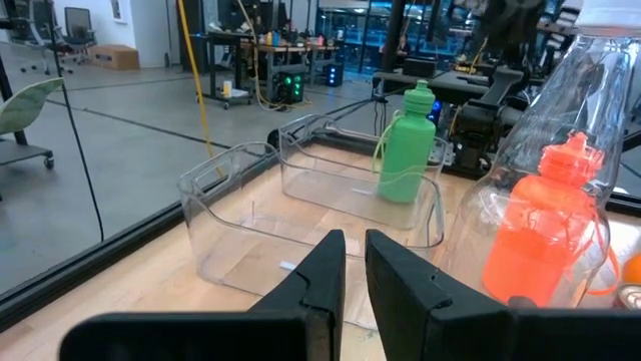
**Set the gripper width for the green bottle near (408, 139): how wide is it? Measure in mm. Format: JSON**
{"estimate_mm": 72}

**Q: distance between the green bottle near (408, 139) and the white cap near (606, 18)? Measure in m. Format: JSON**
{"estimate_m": 0.351}

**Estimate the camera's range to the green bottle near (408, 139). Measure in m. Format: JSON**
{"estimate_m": 0.500}

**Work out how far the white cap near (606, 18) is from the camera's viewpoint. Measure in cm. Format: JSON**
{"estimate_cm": 14.9}

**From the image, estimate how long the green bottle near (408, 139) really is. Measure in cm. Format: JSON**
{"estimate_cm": 19.6}

